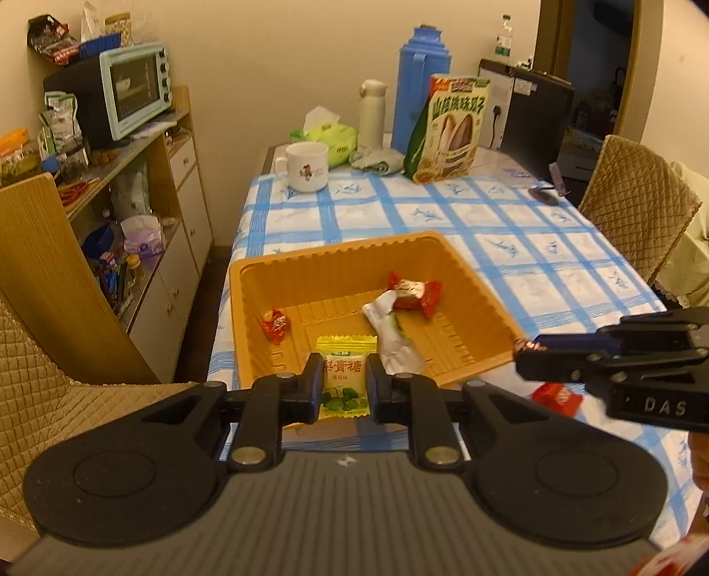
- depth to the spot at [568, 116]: 97 cm
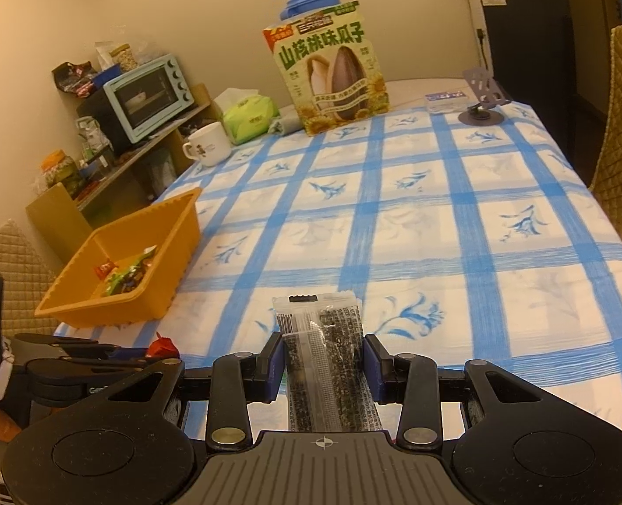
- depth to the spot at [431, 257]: 30 cm
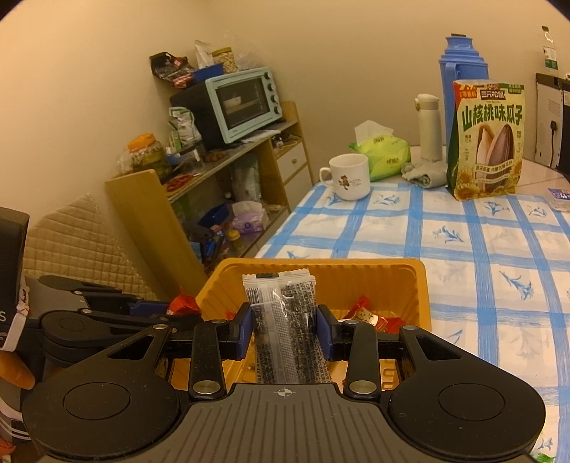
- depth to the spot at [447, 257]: 36 cm
